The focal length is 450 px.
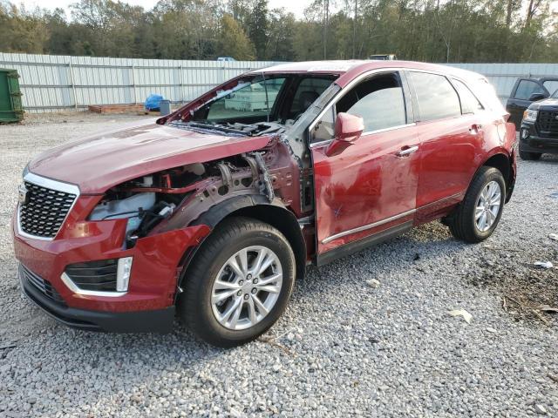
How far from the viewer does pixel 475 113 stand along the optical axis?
14.6 feet

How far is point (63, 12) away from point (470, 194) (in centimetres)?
6889

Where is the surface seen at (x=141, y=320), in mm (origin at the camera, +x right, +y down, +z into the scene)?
(-776, 628, 2531)

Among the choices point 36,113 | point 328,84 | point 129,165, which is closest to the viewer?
point 129,165

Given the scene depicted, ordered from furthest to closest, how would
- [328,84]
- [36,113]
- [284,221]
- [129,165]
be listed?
[36,113] → [328,84] → [284,221] → [129,165]

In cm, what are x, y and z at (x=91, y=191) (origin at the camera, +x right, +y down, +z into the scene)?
(-102, -10, 244)

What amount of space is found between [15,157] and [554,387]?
33.1ft

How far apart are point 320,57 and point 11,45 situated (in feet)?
104

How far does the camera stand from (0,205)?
5.87 m

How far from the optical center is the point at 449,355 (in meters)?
2.87

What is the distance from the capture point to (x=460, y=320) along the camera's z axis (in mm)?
3289

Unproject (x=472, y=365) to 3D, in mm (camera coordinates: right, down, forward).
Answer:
(1198, 971, 2777)

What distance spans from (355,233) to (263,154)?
103 centimetres

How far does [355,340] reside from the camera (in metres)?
3.01

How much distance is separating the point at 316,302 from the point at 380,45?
1693 inches

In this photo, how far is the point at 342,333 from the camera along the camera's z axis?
10.2 ft

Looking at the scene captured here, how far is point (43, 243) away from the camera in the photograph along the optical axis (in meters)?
2.53

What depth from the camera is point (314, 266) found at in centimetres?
411

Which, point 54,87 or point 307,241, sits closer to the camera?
point 307,241

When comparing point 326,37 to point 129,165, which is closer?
point 129,165

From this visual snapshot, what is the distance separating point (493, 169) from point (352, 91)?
6.84 feet

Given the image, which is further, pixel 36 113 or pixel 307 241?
pixel 36 113

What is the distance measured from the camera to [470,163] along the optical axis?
4340 millimetres
